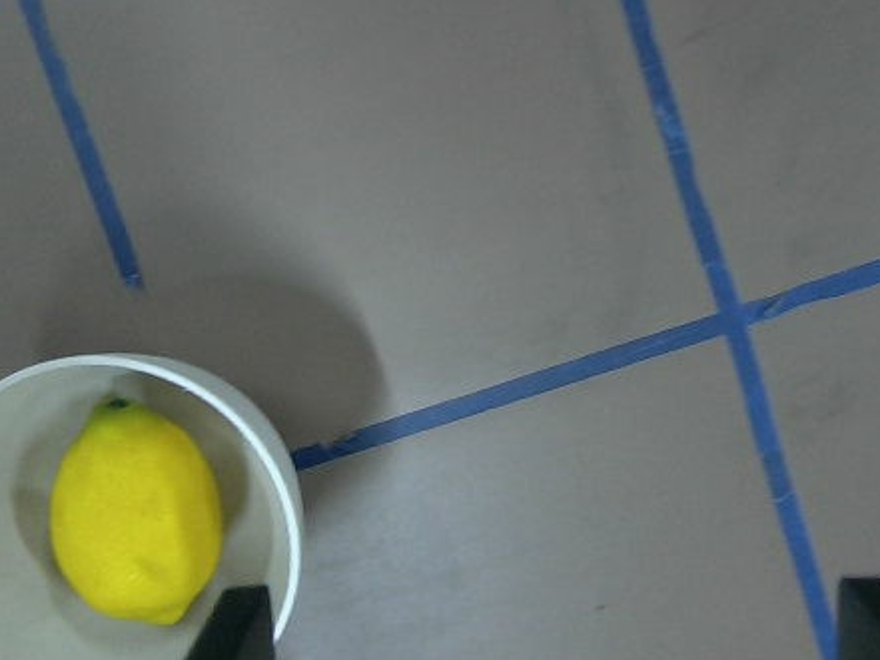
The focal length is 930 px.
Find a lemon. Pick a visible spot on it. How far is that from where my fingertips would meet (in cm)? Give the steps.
Where the fingertips would meet: pixel (549, 603), depth ≈ 16.0 cm
Lemon: pixel (138, 529), depth ≈ 36.9 cm
Forward = object depth - fingertip depth = 36.9 - 16.0 = 20.9 cm
Right of the fingertips ≈ -14.8 cm
Down from the fingertips ≈ 4.6 cm
Straight-line distance = sqrt(forward^2 + right^2 + down^2) = sqrt(20.9^2 + (-14.8)^2 + 4.6^2) = 26.0 cm
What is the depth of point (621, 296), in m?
0.406
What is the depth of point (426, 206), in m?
0.404
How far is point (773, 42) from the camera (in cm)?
38.8
